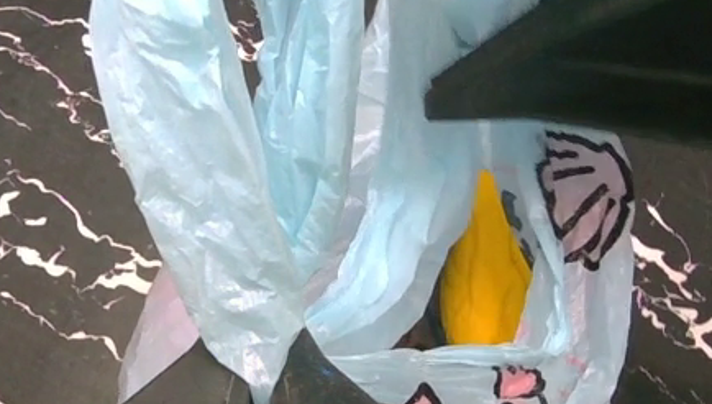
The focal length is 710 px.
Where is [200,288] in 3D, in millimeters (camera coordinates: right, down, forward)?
(-23, 13, 104)

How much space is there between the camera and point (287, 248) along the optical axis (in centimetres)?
11.0

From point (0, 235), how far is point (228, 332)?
0.993ft

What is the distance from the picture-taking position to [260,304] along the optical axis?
10.6 centimetres

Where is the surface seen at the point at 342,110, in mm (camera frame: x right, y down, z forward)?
(-3, -15, 117)

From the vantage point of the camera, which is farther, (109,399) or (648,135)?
(109,399)

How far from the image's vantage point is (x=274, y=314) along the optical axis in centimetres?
10.6

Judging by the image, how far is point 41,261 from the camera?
352mm

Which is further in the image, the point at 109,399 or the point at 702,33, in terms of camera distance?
the point at 109,399

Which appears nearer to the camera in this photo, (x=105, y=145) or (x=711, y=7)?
(x=711, y=7)

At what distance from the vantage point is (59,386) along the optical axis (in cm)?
32.7

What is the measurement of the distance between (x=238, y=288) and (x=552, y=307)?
0.140 m

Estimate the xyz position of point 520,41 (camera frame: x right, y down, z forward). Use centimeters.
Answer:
(3.8, -3.7, 17.4)

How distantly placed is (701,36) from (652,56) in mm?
11

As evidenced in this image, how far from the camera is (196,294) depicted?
104 millimetres

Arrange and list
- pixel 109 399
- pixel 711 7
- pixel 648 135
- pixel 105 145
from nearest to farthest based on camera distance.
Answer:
1. pixel 711 7
2. pixel 648 135
3. pixel 109 399
4. pixel 105 145

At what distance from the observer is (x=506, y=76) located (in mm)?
179

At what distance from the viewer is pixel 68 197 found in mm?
369

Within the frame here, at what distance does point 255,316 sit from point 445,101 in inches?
3.86

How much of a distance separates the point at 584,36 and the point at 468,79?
0.028m

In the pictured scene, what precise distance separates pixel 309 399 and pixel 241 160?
3.7cm

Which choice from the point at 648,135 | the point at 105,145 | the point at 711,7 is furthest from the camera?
the point at 105,145

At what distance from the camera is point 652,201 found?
0.415 metres
